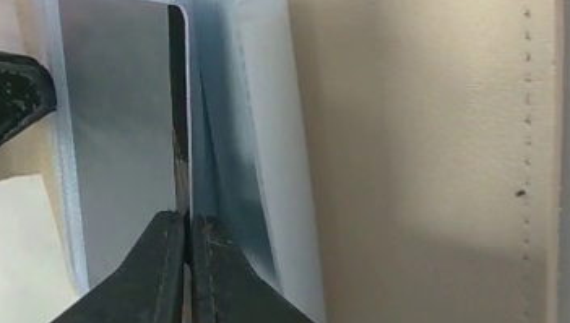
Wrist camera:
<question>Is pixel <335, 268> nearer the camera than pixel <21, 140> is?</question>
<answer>yep</answer>
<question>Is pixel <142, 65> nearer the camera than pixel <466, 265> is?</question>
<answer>nope</answer>
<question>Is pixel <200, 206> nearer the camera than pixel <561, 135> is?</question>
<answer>nope</answer>
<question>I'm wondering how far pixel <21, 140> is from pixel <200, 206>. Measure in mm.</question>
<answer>approximately 119 millimetres</answer>
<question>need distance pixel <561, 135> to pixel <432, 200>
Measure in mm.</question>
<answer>approximately 25 millimetres</answer>
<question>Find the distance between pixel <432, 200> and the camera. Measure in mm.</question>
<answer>approximately 122 millimetres</answer>
